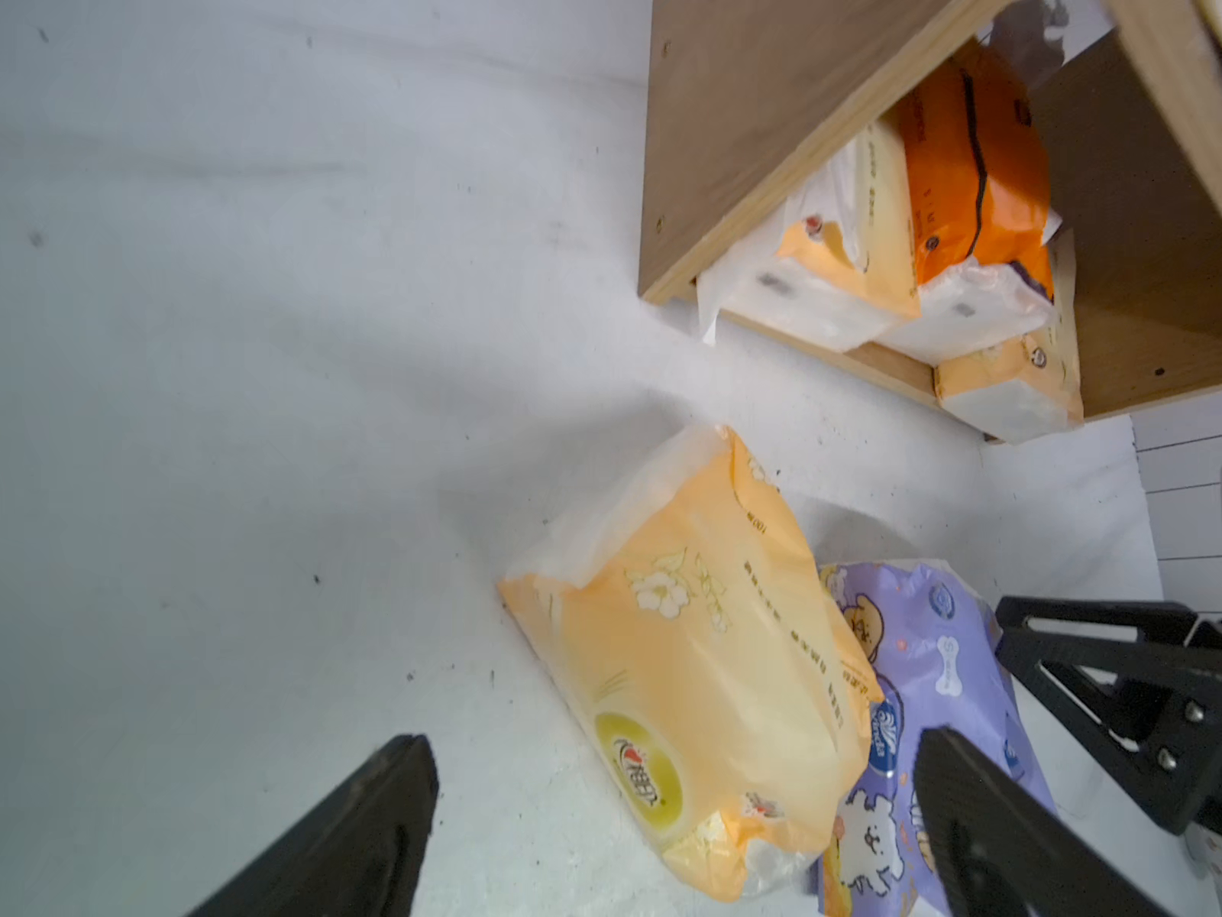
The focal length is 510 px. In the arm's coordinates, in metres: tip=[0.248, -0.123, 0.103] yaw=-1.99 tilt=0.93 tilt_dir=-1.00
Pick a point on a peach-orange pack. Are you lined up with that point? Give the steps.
Peach-orange pack: pixel (696, 651)
Going straight down, the gripper lands at: (492, 690)
Offset right in the image ~ 0.036 m
Offset up in the image ~ 0.013 m
Image right, in the arm's axes = (cos(yaw), sin(yaw)) = (cos(-1.99), sin(-1.99)) = (-0.407, -0.913)
Image up, in the arm's axes = (-sin(yaw), cos(yaw)) = (0.913, -0.407)
Move = offset right * image right + offset up * image up = 0.036 * (-0.407, -0.913) + 0.013 * (0.913, -0.407) = (-0.003, -0.038) m
New position = tip + move = (0.248, -0.123) + (-0.003, -0.038) = (0.245, -0.161) m
Distance to move = sqrt((-0.003)**2 + (-0.038)**2) = 0.038 m
Lined up (within 0.02 m)? 0.038 >= 0.02, so no
